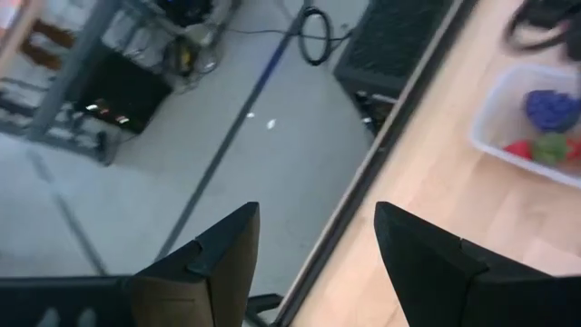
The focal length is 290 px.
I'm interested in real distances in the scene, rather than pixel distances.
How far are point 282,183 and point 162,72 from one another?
1558 mm

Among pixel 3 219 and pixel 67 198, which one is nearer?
pixel 67 198

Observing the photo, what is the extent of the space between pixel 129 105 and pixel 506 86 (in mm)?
2334

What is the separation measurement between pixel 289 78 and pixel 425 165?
4.627ft

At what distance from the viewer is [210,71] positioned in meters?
2.094

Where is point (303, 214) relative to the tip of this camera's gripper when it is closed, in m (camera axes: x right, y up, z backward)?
(0.042, -0.217, -1.329)

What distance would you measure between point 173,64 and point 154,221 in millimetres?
1243

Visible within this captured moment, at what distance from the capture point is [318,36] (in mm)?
1679

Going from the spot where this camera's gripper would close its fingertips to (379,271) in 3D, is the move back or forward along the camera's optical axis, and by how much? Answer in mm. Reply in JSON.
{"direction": "forward", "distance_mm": 314}

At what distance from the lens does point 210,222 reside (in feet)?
5.636

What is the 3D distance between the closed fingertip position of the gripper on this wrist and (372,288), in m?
0.365

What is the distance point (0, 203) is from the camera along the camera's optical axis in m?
3.134

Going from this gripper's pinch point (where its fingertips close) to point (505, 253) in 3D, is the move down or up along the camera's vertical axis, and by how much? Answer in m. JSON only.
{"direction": "down", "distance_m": 0.090}

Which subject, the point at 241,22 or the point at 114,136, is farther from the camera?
the point at 114,136

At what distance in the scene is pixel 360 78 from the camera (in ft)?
2.739

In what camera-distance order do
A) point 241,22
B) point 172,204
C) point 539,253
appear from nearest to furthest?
point 539,253 < point 172,204 < point 241,22

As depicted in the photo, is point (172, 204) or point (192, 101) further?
point (192, 101)

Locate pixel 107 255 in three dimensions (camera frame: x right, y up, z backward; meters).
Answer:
(-1.340, -0.644, -2.104)

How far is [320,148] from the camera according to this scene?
149.5 cm

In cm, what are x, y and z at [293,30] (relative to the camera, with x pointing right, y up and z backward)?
(0.5, 84.6, -182.0)

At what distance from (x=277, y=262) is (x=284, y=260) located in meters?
0.043

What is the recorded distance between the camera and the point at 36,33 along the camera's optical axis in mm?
1986

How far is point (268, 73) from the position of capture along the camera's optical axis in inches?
71.70

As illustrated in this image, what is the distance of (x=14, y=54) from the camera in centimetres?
163.4

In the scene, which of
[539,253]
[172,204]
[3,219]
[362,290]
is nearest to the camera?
[539,253]

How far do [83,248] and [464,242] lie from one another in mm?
2829

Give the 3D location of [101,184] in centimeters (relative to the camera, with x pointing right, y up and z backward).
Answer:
(-157.1, -15.0, -238.7)
